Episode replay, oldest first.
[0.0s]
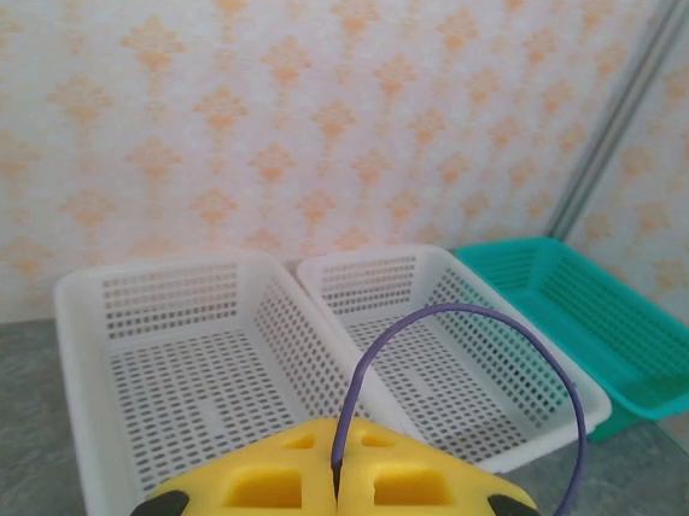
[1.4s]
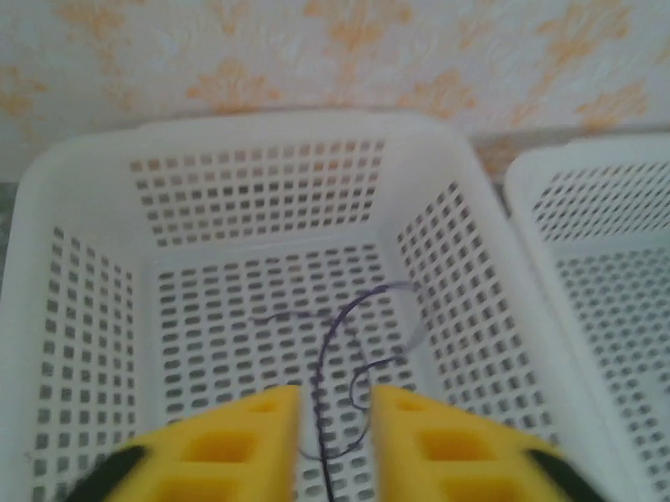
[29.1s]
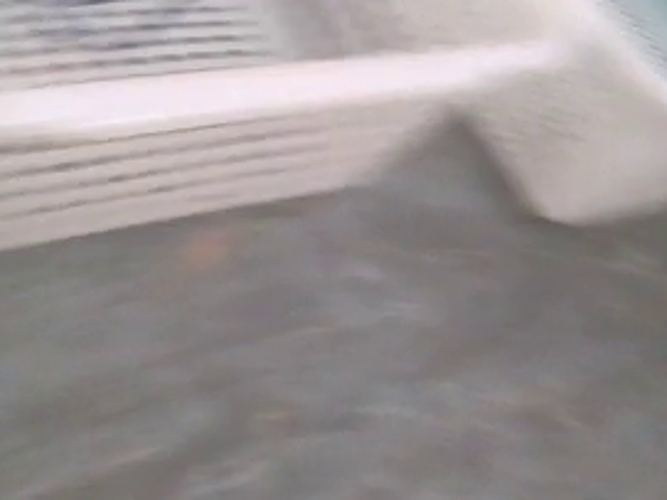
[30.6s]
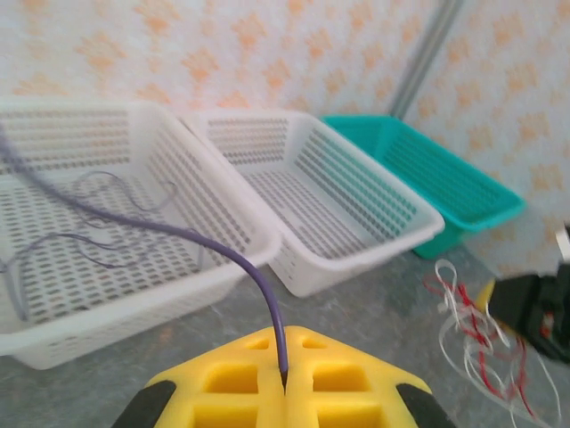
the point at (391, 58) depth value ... 73.8 centimeters
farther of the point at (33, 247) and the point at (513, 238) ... The point at (513, 238)
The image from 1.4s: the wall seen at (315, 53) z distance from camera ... 24.9 centimeters
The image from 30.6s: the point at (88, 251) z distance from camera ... 39.7 centimeters
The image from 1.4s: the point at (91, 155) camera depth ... 23.0 centimeters
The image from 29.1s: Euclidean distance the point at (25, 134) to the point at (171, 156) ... 7.7 centimeters
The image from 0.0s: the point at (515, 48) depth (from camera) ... 65.0 centimeters
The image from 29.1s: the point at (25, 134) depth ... 21.9 centimeters
